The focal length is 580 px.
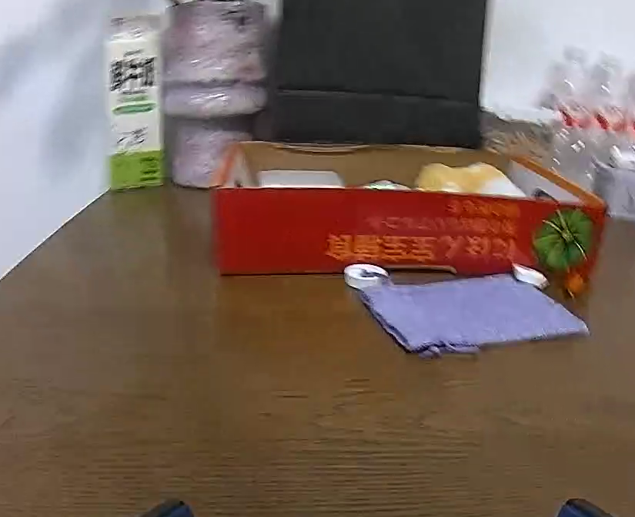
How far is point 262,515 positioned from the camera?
0.705ft

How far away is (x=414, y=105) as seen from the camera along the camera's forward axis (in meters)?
0.686

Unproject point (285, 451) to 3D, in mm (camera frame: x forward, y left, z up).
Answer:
(253, 16, -88)

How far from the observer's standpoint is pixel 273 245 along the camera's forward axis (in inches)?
17.36

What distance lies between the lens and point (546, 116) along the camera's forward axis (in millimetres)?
683

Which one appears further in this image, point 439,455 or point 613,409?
point 613,409

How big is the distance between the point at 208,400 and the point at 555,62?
715 mm

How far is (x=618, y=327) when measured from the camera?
38.2 cm

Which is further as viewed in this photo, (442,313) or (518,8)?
(518,8)

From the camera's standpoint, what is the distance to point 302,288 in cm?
42.5

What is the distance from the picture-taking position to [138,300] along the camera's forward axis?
1.340 ft

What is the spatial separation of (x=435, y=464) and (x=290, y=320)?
15.9 centimetres

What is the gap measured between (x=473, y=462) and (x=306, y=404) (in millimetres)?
91

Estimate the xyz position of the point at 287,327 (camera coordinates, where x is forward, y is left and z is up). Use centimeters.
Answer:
(36.8, 1.9, -4.4)

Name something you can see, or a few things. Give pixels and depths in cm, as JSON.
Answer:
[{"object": "folded purple cloth", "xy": [470, 313], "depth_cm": 38.3}, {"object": "black paper bag", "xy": [382, 55], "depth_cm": 66.8}, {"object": "milk carton", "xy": [135, 102], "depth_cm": 70.2}, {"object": "red cardboard box", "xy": [382, 229], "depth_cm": 44.1}, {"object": "brown wooden table", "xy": [243, 402], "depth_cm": 29.0}]

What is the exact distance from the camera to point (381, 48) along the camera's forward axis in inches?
26.18

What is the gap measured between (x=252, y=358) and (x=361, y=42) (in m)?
0.469

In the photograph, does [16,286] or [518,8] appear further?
[518,8]
